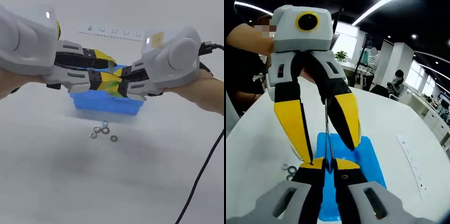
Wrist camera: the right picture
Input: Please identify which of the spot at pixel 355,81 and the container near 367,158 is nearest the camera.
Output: container near 367,158
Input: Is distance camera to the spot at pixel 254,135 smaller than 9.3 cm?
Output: No.
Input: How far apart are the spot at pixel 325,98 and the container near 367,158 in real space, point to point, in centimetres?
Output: 17.6
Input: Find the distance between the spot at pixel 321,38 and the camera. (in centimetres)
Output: 9.6
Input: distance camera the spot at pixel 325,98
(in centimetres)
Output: 9.6
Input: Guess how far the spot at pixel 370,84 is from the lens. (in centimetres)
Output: 241.7
